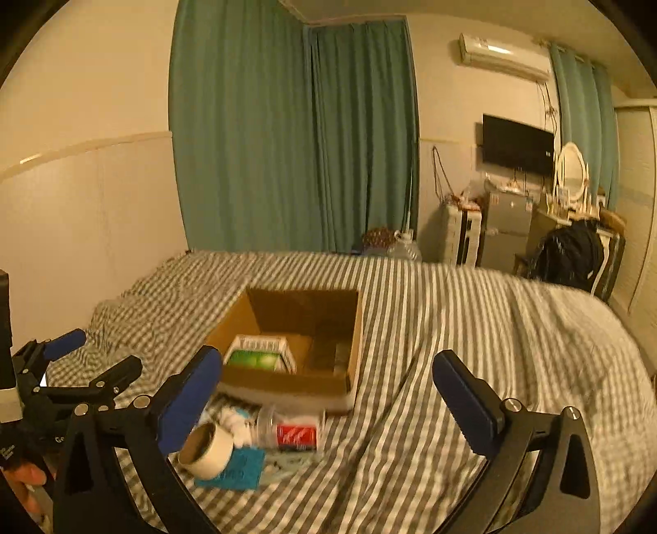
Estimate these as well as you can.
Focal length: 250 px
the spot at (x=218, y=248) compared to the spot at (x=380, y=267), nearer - The spot at (x=380, y=267).
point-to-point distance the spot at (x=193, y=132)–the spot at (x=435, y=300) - 43.8 in.
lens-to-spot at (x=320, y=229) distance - 98.5 in.
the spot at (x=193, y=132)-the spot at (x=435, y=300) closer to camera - The spot at (x=435, y=300).
